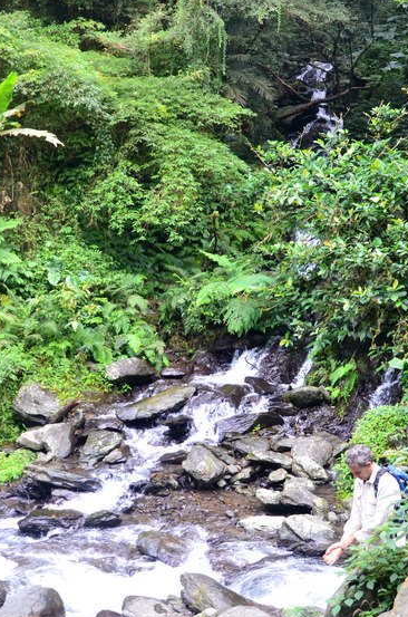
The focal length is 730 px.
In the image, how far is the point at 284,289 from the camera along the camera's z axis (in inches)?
428

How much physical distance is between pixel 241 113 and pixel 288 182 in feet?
11.9

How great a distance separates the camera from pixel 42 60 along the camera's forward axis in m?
12.9

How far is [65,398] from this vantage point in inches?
433

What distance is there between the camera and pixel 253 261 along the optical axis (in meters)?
12.8

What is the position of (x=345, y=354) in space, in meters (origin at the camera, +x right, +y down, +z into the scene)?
(2.00, 0.65, 10.31)

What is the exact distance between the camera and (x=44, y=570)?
730cm

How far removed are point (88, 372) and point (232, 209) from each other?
4.48m

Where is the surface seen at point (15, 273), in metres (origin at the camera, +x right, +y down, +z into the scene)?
(-3.18, -0.58, 12.22)

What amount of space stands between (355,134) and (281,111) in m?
1.92

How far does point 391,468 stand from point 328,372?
541 centimetres

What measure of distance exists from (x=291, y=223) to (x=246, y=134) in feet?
17.6

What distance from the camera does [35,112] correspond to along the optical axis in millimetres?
13432

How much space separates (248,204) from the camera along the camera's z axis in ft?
45.8

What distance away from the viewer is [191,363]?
39.6ft

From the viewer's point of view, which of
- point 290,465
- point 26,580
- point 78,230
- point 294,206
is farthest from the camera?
point 78,230

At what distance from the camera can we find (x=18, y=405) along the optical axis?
10.6 meters

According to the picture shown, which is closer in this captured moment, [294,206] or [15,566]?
[15,566]

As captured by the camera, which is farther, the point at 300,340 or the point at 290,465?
the point at 300,340

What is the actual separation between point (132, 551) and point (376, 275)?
15.4ft

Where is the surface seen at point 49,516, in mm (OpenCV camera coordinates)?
(-1807, 2426, 8521)

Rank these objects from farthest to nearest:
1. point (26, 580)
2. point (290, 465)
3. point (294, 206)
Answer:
point (294, 206)
point (290, 465)
point (26, 580)

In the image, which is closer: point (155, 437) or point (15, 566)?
point (15, 566)
